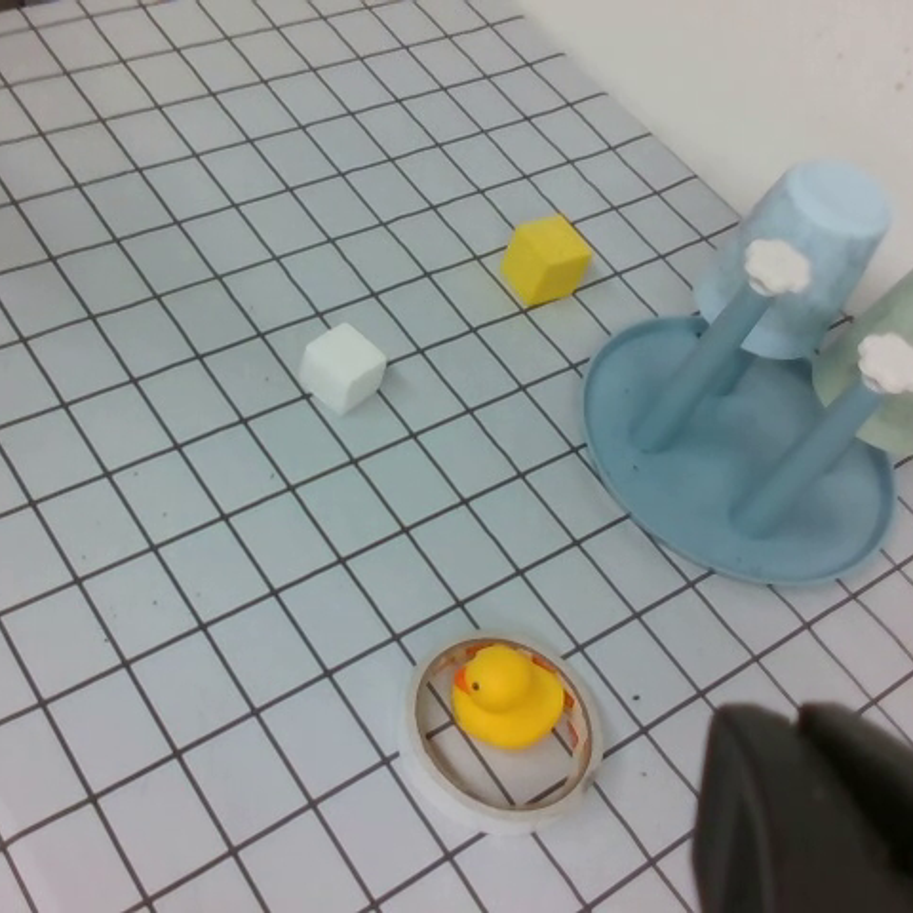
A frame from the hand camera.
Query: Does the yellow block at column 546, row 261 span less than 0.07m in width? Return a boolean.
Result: true
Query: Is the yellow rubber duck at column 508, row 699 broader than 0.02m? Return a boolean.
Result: true
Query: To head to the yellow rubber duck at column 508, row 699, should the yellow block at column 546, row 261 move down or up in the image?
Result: down
